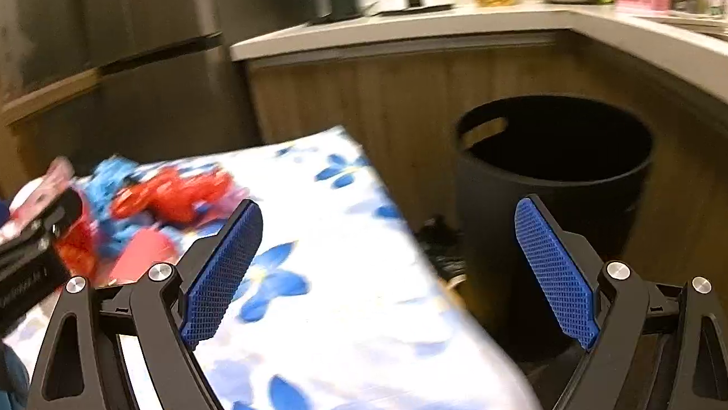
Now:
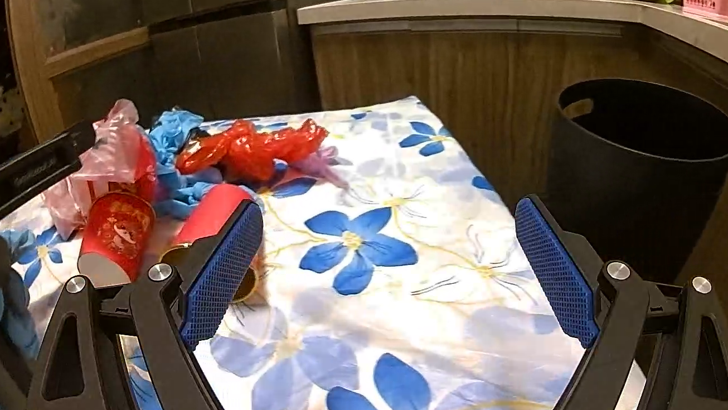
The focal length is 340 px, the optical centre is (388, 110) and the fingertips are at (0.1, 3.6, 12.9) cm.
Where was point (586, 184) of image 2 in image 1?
[480, 213]
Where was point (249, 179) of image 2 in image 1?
[175, 221]
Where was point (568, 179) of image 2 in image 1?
[466, 210]
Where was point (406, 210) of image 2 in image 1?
[311, 243]
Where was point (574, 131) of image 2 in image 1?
[465, 162]
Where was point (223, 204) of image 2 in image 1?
[148, 245]
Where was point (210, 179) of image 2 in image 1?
[142, 222]
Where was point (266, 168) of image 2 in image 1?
[188, 210]
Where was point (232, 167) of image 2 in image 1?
[160, 210]
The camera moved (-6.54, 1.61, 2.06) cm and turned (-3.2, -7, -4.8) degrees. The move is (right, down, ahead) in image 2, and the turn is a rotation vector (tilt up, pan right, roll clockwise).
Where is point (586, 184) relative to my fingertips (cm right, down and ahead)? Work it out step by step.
In image 1: (480, 213)
Lens distortion: too large to triangulate
Estimated depth ~ 26.2 cm
Right of the camera ~ 17.7 cm
Down from the camera ~ 6.7 cm
Offset = (right, down, depth) - fingertips = (17.7, 6.7, 26.2) - (0.1, 3.6, 12.9) = (17.6, 3.1, 13.3) cm
Between the fingers? no
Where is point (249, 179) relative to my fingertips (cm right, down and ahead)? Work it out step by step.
In image 1: (175, 221)
Lens distortion: too large to triangulate
Estimated depth ~ 32.7 cm
Right of the camera ~ -14.5 cm
Down from the camera ~ 7.2 cm
Offset = (right, down, depth) - fingertips = (-14.5, 7.2, 32.7) - (0.1, 3.6, 12.9) = (-14.6, 3.6, 19.8) cm
Between the fingers? no
